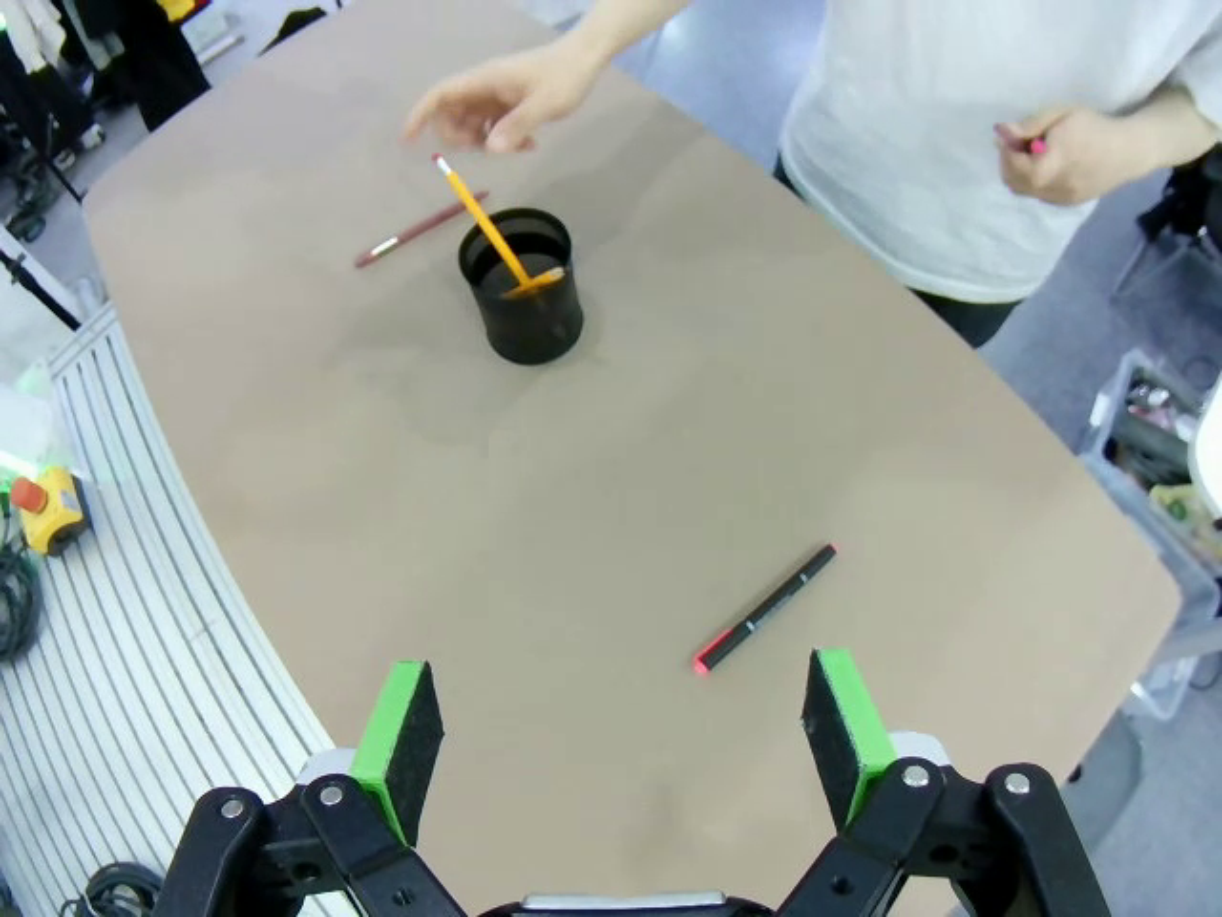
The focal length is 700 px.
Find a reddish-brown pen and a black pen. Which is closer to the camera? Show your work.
Reddish-brown pen: at (396, 239), depth ≈ 60.7 cm
Black pen: at (787, 591), depth ≈ 47.4 cm
Comparison: 47.4 < 60.7
Closer: black pen
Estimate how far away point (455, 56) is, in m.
0.708
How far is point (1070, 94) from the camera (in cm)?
41.3
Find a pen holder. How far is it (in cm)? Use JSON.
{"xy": [531, 329], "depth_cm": 51.3}
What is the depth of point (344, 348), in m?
0.573
